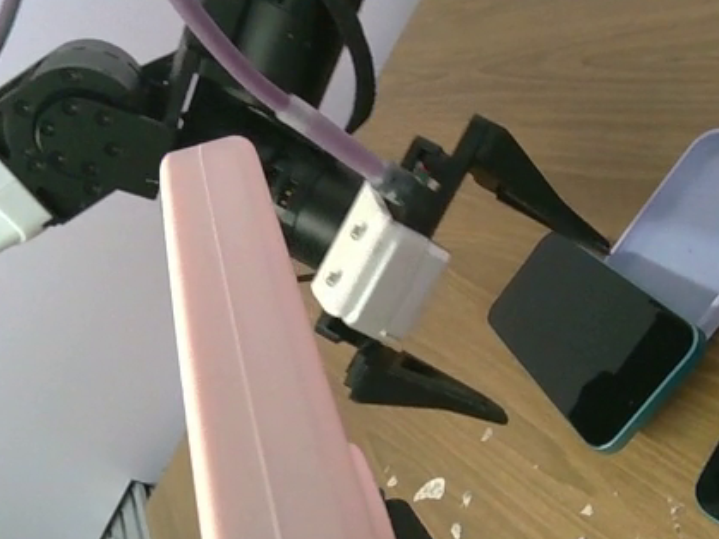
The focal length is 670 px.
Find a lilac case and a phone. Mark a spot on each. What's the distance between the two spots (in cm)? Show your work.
Lilac case: pixel (690, 251), depth ~ 33.0 cm
Phone: pixel (606, 351), depth ~ 32.0 cm
Difference across the image ~ 6.7 cm
Depth difference = 33.0 - 32.0 = 1.0 cm
Straight-line distance = sqrt(difference across the image**2 + depth difference**2) = sqrt(6.7**2 + 1.0**2) = 6.8 cm
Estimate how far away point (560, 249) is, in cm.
38.3
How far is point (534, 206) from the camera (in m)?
0.30
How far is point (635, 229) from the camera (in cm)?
36.0
